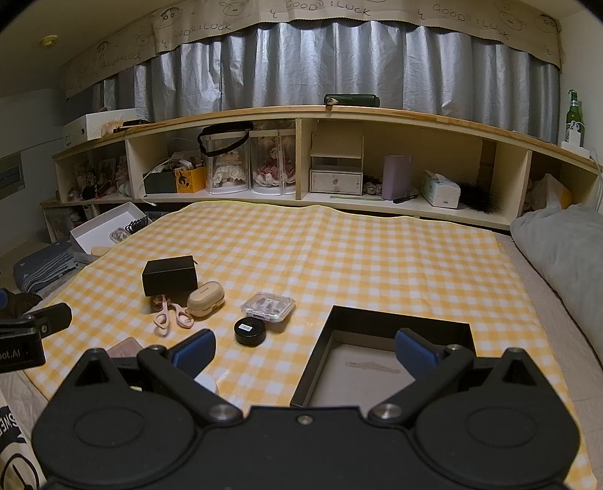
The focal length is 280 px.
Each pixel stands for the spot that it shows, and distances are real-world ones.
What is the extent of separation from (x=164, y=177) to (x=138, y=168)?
134 mm

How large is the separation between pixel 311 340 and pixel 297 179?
0.525 metres

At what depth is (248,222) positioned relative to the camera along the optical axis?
73.9 centimetres

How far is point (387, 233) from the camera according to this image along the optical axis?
684 millimetres

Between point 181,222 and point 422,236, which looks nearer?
point 422,236

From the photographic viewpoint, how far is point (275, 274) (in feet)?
1.824

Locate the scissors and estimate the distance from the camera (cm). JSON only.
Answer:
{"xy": [166, 308], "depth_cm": 43.3}

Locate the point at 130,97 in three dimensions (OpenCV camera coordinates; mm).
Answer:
(-907, -851, 1049)

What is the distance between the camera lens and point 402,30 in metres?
0.736

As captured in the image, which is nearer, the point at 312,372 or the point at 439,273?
the point at 312,372

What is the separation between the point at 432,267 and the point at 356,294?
0.194 m

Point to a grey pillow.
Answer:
(566, 256)

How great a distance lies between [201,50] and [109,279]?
1.051m

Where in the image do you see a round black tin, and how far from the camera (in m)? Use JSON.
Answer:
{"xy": [250, 331], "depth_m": 0.403}

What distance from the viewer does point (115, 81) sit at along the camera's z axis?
1028 mm

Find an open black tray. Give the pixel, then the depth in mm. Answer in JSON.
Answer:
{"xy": [398, 320], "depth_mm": 364}

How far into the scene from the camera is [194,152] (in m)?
1.012

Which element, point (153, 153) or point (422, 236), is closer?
point (422, 236)

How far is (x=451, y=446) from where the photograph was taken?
4.0cm

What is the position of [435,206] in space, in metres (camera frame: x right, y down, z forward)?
(0.407, -0.175, 0.804)

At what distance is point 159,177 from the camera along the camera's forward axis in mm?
954

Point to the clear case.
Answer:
[268,306]
